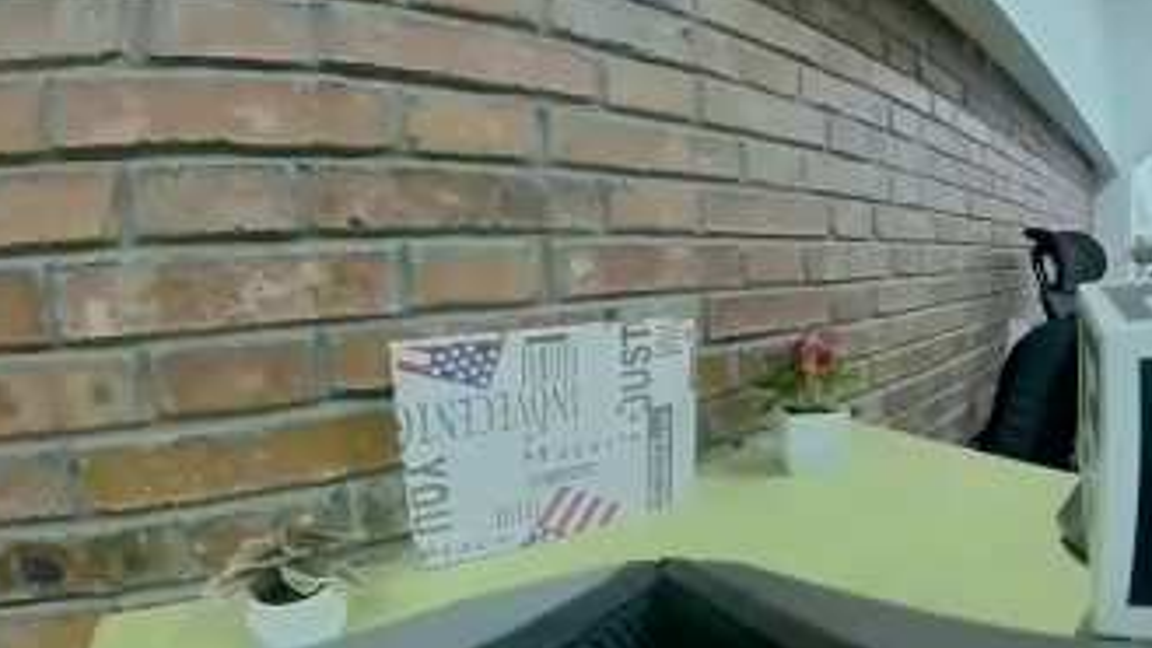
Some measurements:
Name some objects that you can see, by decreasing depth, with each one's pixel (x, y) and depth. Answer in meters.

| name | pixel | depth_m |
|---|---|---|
| black office chair | [1034, 418] | 0.721 |
| white potted plant | [810, 383] | 0.515 |
| printed placemat board | [509, 439] | 0.385 |

